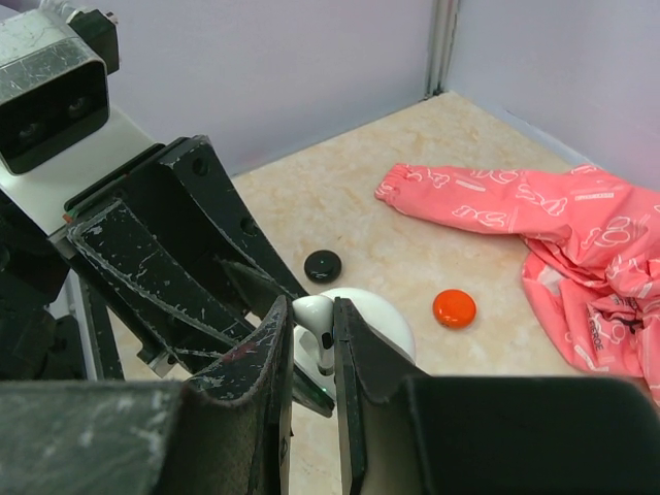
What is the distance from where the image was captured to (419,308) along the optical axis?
19.26 inches

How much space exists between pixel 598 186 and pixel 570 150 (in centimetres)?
18.4

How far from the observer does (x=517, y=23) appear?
63.9cm

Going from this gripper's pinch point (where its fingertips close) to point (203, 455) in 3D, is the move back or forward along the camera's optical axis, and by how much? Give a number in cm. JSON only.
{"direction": "back", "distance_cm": 11.1}

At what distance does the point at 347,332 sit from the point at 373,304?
50 mm

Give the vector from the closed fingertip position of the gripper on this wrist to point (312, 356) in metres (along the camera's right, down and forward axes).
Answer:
(-0.003, 0.020, 0.006)

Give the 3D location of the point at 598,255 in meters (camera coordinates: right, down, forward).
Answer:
(0.301, 0.005, 0.448)

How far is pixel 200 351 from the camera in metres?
0.185

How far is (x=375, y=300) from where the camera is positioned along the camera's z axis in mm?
157

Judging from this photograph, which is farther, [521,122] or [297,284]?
[521,122]

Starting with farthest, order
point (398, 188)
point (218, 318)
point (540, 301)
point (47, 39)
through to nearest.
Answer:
1. point (398, 188)
2. point (540, 301)
3. point (218, 318)
4. point (47, 39)

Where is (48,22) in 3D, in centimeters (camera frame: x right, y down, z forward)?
(-8.8, -7.1, 12.5)

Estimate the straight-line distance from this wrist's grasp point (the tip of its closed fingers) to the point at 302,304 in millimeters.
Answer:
11

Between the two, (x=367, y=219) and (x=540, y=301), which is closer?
(x=540, y=301)

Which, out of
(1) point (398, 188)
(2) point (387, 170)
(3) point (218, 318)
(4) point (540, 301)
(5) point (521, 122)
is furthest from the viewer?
(5) point (521, 122)

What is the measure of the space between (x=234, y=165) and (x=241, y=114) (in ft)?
0.321

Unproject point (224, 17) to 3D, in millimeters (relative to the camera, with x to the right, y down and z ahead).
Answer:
(-151, -335, 573)

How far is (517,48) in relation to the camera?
0.659m

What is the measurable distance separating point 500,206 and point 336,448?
369 millimetres

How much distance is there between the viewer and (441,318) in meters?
0.462

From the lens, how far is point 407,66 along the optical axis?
0.793 meters

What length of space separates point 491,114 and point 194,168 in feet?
2.311

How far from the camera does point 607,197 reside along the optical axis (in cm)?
47.6

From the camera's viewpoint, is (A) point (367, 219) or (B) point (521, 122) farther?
(B) point (521, 122)

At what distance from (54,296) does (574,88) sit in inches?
27.59

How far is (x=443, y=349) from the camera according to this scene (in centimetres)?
45.4

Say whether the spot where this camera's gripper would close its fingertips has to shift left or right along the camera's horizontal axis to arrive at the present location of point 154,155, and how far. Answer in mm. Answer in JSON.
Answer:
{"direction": "left", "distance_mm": 70}
